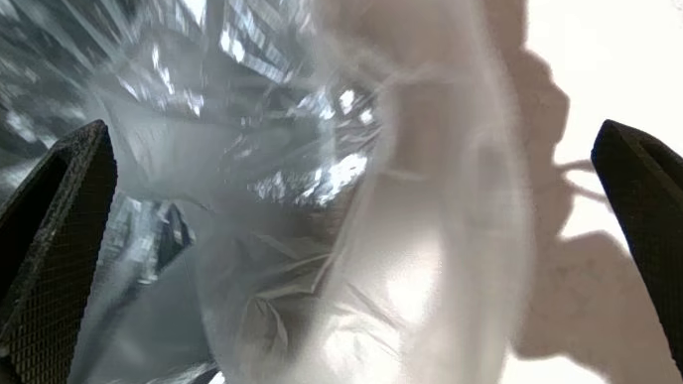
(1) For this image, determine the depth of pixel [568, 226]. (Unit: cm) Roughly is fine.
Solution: 42
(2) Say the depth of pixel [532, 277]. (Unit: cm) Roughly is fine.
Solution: 43
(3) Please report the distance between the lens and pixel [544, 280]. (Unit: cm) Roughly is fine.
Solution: 42
